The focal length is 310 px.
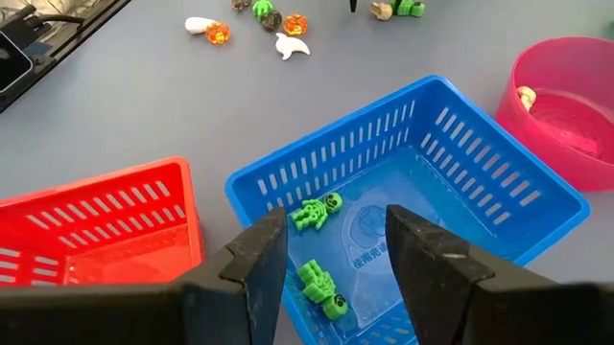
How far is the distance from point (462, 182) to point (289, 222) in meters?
0.121

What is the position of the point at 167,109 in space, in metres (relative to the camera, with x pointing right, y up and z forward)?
(-0.118, 0.054, 0.268)

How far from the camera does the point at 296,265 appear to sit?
0.195 metres

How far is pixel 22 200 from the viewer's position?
0.531 feet

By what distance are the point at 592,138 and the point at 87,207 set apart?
0.353 metres

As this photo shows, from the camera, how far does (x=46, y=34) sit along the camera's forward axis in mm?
312

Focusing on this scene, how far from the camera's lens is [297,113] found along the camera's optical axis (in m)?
0.261

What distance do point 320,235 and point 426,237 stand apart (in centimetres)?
13.0

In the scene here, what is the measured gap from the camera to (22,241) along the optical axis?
0.175 meters

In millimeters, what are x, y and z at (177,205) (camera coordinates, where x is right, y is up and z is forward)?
(-80, -21, 197)

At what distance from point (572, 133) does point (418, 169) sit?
128 mm

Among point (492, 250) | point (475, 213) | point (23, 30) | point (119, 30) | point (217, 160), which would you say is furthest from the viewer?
point (119, 30)

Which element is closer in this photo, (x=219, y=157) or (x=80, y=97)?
(x=219, y=157)

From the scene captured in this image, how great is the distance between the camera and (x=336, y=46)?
303 mm

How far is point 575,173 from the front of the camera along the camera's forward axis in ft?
0.647

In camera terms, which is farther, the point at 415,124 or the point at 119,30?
the point at 119,30

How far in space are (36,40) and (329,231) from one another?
0.344 meters

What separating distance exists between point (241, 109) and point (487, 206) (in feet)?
0.652

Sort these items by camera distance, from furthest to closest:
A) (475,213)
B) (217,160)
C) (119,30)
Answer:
1. (119,30)
2. (217,160)
3. (475,213)

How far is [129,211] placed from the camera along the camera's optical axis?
18.9 centimetres

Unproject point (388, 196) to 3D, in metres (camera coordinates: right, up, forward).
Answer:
(0.058, -0.017, 0.218)

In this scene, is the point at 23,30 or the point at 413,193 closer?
the point at 413,193

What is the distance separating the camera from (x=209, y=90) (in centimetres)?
27.8
